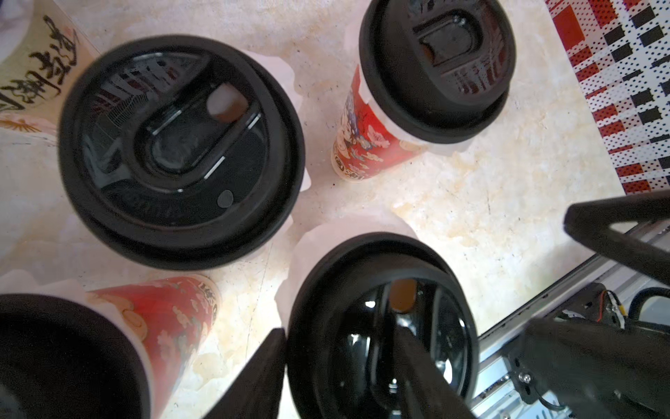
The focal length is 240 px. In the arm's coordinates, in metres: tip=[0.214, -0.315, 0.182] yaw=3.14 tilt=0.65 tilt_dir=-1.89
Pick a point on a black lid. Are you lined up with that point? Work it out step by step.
Black lid: at (182, 152)
Going straight down, the gripper lands at: (338, 340)
Offset right in the image ≈ -0.059 m
Offset up in the image ≈ 0.067 m
Image right, in the arm's axes = (cos(yaw), sin(yaw)) = (cos(3.14), sin(3.14)) = (-1.000, 0.002)
Image up, in the arm's axes = (-sin(yaw), cos(yaw)) = (-0.002, -1.000)
Move = offset right × image right + offset up × image up = -0.059 × (-1.000, 0.002) + 0.067 × (-0.002, -1.000) = (0.059, -0.067) m
Target = tip + move = (0.214, -0.315) + (0.059, -0.067) = (0.273, -0.382) m
Distance to move = √(0.059² + (-0.067)²) = 0.089 m
Lined up (within 0.02 m)? 0.089 ≥ 0.02, so no
